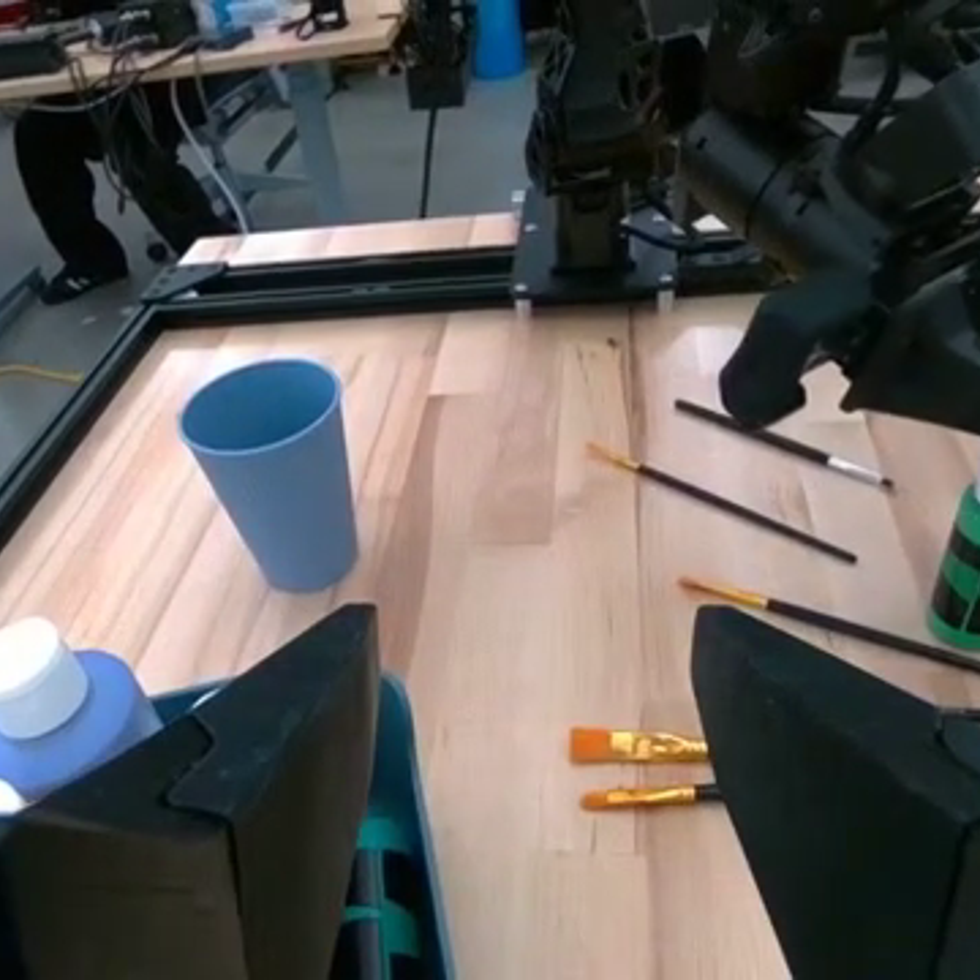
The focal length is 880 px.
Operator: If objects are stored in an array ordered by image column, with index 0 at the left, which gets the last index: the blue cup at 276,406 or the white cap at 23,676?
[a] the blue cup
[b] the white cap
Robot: a
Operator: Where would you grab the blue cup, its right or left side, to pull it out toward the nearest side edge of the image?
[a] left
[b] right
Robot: a
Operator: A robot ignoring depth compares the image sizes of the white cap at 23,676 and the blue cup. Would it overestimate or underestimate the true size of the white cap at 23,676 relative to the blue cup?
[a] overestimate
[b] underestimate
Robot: a
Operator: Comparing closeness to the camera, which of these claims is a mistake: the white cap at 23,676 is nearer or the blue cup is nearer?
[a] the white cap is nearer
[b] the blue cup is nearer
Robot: b
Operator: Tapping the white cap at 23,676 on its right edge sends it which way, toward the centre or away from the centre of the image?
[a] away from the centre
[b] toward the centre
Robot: a
